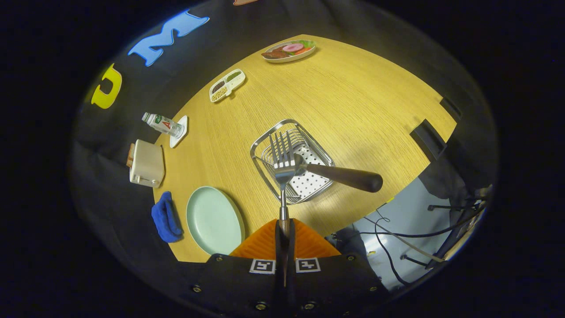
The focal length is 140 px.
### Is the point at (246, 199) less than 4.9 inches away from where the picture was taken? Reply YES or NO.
NO

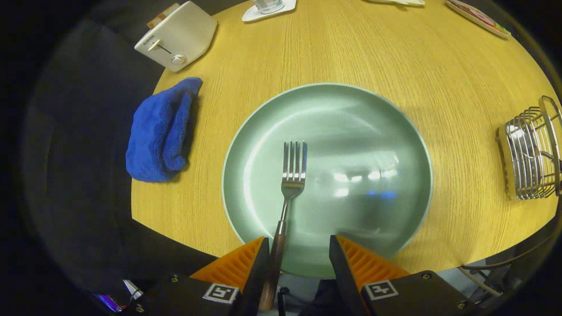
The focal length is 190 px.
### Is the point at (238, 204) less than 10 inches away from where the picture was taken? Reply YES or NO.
YES

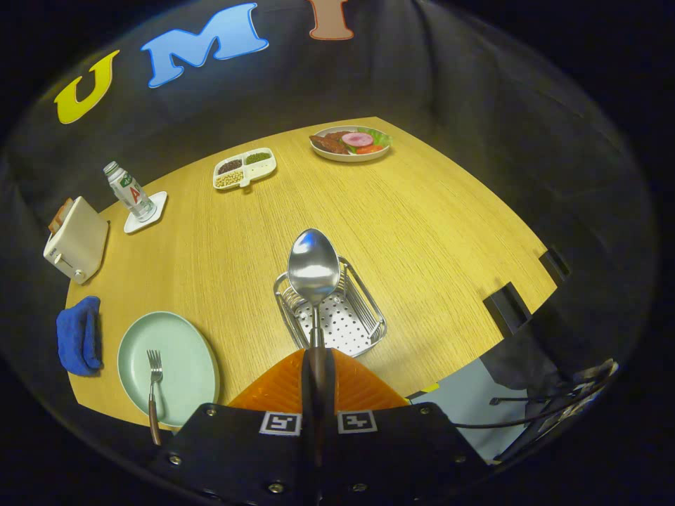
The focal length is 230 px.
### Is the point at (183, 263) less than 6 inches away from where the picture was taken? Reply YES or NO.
NO

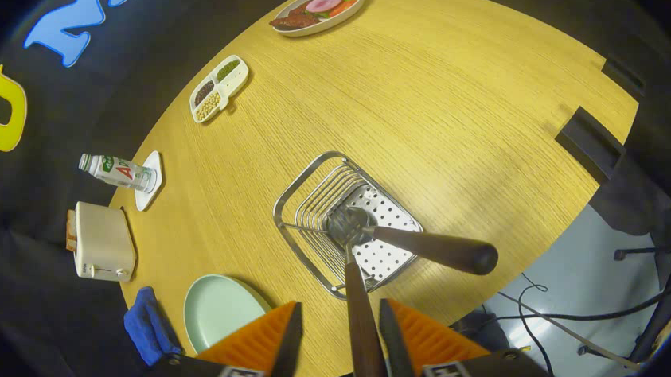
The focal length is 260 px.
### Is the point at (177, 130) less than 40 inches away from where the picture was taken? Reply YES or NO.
YES

